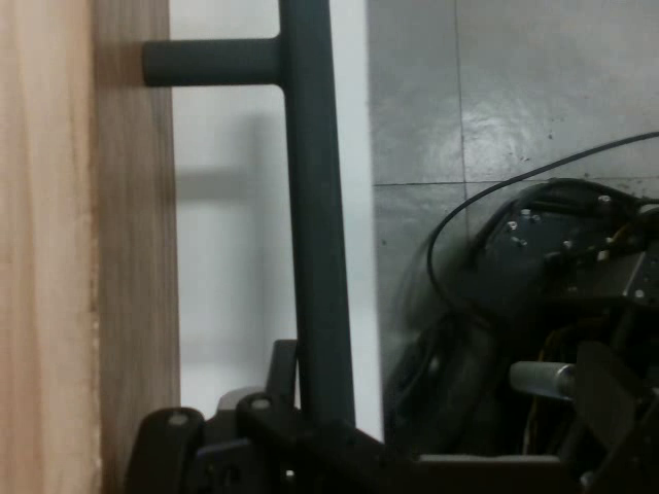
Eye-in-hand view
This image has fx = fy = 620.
How far off is the spot at pixel column 640, row 55 from whoever took this picture in centimeters? Use a full sentence. The range from the camera to the spot at pixel column 640, row 55 is 86.4 centimeters.
How far off is the spot at pixel column 394, row 92 from whoever took this picture in centimeters? Use a full sentence. The range from the camera to the spot at pixel column 394, row 92 is 83.0 centimeters.
How far off is the spot at pixel column 223, row 355 from whoever took this picture in centimeters? Use a full sentence. The range from the camera to the spot at pixel column 223, row 355 is 25.3 centimeters.
How far off is the spot at pixel column 414, row 153 from whoever took this picture in centimeters? Use a full sentence. The range from the camera to the spot at pixel column 414, row 153 is 82.2 centimeters.
How far off is the spot at pixel column 229, row 94 from whoever took this picture in centimeters? Use a full sentence. The range from the camera to the spot at pixel column 229, row 94 is 26.5 centimeters.
How far off is the spot at pixel column 497, row 422 from whoever took this picture in centimeters? Use a full sentence. The range from the camera to the spot at pixel column 497, row 422 is 73.7 centimeters.
Estimate the camera's range to the spot at pixel column 211, row 226. (Unit: centimeters) Use a full sentence. Relative to the camera, the spot at pixel column 211, row 226 sits at a depth of 25.8 centimeters.
How far does the spot at pixel column 394, row 92 sit from the spot at pixel column 229, row 94 in centimeters? Use a full sentence. The estimated distance from the spot at pixel column 394, row 92 to the spot at pixel column 229, row 94 is 59.7 centimeters.
